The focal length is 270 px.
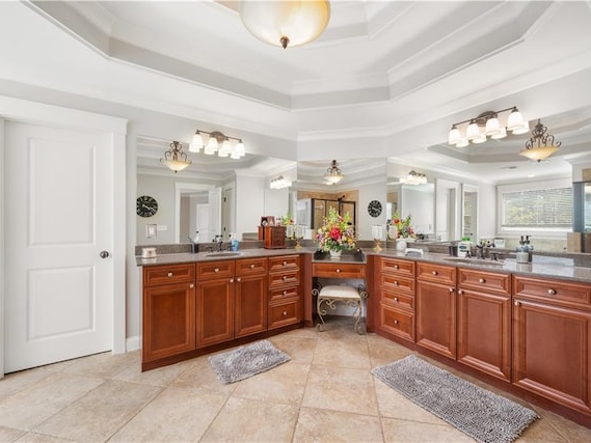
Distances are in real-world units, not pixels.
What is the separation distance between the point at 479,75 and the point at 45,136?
3.88m

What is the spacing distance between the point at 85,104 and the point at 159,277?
1757 mm

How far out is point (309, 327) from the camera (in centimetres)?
331

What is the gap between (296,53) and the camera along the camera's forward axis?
2.48 metres

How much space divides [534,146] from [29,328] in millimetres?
4767

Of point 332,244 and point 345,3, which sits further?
point 332,244

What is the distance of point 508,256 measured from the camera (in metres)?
2.55

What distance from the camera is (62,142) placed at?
254cm

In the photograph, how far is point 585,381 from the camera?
1.62 meters

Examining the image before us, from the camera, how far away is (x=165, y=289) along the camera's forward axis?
7.99 ft

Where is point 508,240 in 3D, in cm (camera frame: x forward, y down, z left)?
(262, 19, -214)

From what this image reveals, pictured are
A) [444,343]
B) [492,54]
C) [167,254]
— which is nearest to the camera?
[492,54]

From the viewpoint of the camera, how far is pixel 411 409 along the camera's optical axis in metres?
1.84

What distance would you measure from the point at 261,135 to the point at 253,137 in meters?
0.11

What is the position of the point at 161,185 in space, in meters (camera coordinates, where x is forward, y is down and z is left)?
(2.98, -0.40, 1.46)

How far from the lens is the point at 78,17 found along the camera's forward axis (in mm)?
1909

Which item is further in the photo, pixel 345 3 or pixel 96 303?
pixel 96 303

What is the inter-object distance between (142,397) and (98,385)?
47 cm

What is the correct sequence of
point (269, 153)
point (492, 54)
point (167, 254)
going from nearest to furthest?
point (492, 54) → point (167, 254) → point (269, 153)

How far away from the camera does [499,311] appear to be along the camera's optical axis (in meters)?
2.04

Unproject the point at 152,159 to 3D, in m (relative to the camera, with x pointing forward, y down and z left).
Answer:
(2.90, -0.66, 1.52)

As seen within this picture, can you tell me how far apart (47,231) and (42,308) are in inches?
27.2

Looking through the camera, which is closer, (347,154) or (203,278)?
(203,278)
